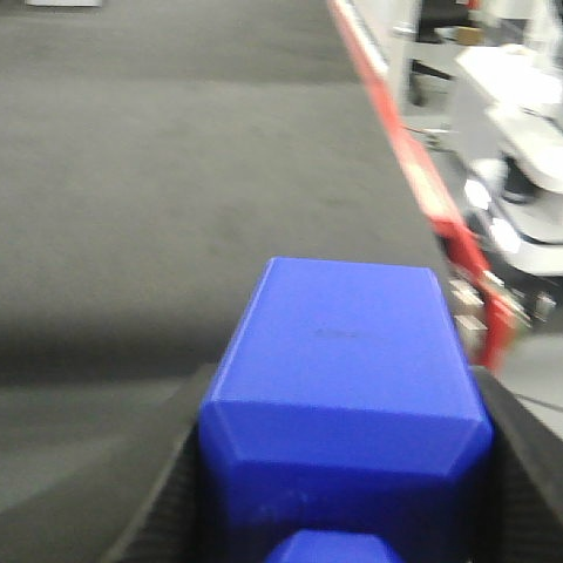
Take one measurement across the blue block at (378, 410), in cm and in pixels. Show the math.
True span ≈ 4.4 cm
Endpoints: (201, 410), (483, 410)
Apparent span = 483 − 201 = 282 px
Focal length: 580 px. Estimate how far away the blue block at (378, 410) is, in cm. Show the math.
Distance = focal length × true span / apparent span = 580 × 4.4 / 282 = 9.0 cm
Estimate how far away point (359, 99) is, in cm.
99.9
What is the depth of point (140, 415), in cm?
42.2
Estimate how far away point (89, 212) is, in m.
0.618
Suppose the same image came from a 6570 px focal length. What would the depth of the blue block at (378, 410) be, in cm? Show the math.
Distance = focal length × true span / apparent span = 6570 × 4.4 / 282 = 102.5 cm
